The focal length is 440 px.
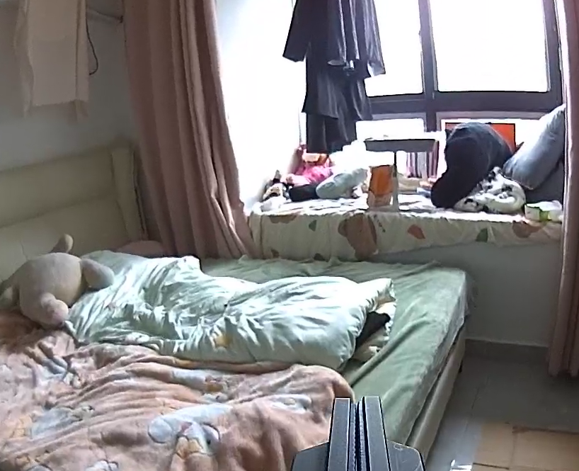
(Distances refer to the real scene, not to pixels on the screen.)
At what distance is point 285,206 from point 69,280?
1206 millimetres

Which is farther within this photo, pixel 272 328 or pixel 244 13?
pixel 244 13

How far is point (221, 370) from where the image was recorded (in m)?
1.042

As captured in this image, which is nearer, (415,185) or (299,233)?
(299,233)

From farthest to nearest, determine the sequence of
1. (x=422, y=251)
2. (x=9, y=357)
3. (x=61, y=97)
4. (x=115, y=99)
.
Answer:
(x=115, y=99), (x=61, y=97), (x=422, y=251), (x=9, y=357)

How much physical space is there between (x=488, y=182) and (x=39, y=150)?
234.8 cm

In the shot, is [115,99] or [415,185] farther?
[115,99]

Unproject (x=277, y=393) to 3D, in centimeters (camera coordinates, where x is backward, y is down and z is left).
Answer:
(-85.8, 32.2, 3.0)

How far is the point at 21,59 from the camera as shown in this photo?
1.815 m

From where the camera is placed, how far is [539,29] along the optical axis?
6.885 ft

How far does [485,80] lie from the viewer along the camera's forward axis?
7.791ft

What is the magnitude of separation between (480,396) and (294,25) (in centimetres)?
200.4

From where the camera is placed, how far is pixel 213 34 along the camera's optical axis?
2066 millimetres

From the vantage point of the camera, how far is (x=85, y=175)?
2349 mm

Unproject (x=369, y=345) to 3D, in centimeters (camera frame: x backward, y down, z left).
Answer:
(-108.6, 28.2, -20.6)

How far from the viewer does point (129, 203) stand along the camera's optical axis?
8.312 feet

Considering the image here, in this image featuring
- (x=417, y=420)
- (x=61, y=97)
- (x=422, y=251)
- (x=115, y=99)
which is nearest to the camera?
(x=417, y=420)

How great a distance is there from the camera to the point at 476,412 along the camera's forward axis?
1.411 m

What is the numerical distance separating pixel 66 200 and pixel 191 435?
1.965m

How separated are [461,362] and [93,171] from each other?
2.216 m

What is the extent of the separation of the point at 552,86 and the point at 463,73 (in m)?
0.555

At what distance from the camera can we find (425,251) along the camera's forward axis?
1.810 m

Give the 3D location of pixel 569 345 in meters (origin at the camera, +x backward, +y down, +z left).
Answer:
(-1.415, 0.408, -1.093)
